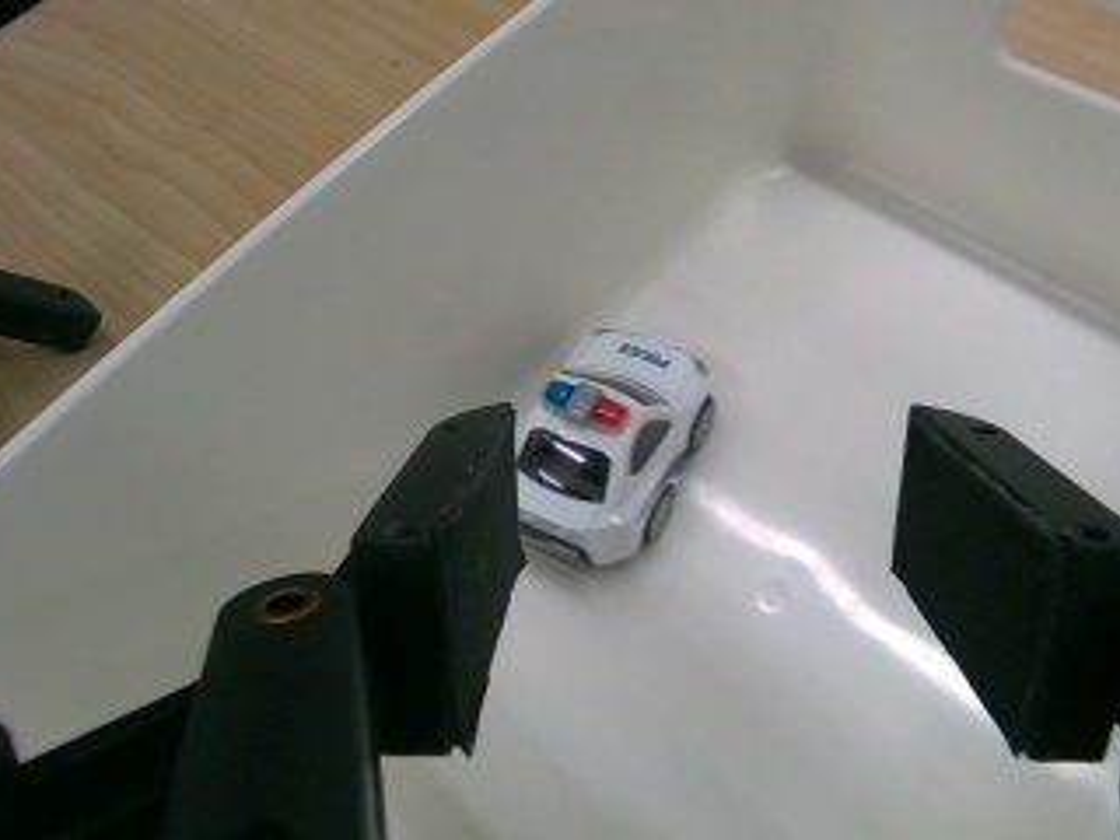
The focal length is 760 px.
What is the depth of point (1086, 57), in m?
0.255
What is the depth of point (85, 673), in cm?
15.2
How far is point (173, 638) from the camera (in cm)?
16.5
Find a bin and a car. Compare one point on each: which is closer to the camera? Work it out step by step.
Bin: pixel (250, 330), depth ≈ 14.3 cm
Car: pixel (610, 449), depth ≈ 17.8 cm
Comparison: 14.3 < 17.8
Closer to the camera: bin
